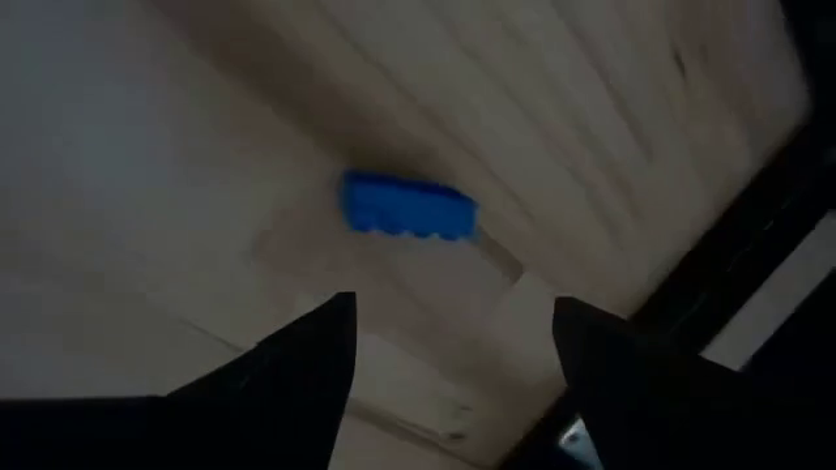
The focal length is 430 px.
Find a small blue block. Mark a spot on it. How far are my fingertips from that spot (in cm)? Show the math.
Where the fingertips would meet: at (461, 309), depth ≈ 10.9 cm
Small blue block: at (393, 204), depth ≈ 19.9 cm
Ahead = object depth - fingertip depth = 19.9 - 10.9 = 9.0 cm
Right of the fingertips ≈ -2.3 cm
Down from the fingertips ≈ -3.4 cm
Total distance = √(ahead² + right² + down²) = √(9.0² + (-2.3)² + (-3.4)²) = 9.9 cm
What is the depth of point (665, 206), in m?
0.318
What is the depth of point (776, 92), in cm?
31.8
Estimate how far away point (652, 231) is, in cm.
32.3
